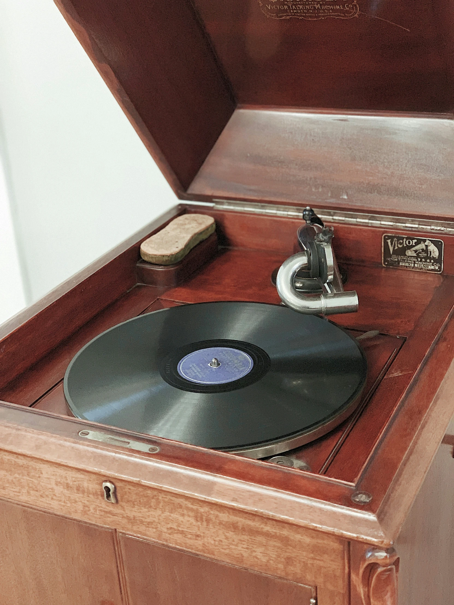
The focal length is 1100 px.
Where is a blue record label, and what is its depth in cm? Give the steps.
Location: (215, 365)
Edge pixels: (177, 368), (253, 362)
Apparent span = √((253 - 177)² + (368 - 362)²) = 76 px
Actual span ≈ 7.9 cm
Distance = focal length · actual span / apparent span = 1100 · 7.9 / 76 = 114.3 cm
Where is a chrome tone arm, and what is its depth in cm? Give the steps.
Location: (311, 299)
Edge pixels: (277, 273), (353, 312)
Apparent span = √((353 - 277)² + (312 - 273)²) = 85 px
Actual span ≈ 8.6 cm
Distance = focal length · actual span / apparent span = 1100 · 8.6 / 85 = 111.3 cm
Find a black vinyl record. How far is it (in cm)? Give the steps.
Location: (221, 377)
Edge pixels: (66, 377), (363, 377)
Apparent span = 363 - 66 = 297 px
Actual span ≈ 30.2 cm
Distance = focal length · actual span / apparent span = 1100 · 30.2 / 297 = 111.9 cm
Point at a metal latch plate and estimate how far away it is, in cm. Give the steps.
Location: (118, 441)
Edge pixels: (79, 432), (158, 451)
Apparent span = √((158 - 79)² + (451 - 432)²) = 81 px
Actual span ≈ 7.5 cm
Distance = focal length · actual span / apparent span = 1100 · 7.5 / 81 = 101.9 cm
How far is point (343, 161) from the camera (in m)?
1.414
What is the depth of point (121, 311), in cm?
131.9
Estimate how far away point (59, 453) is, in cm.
100.4
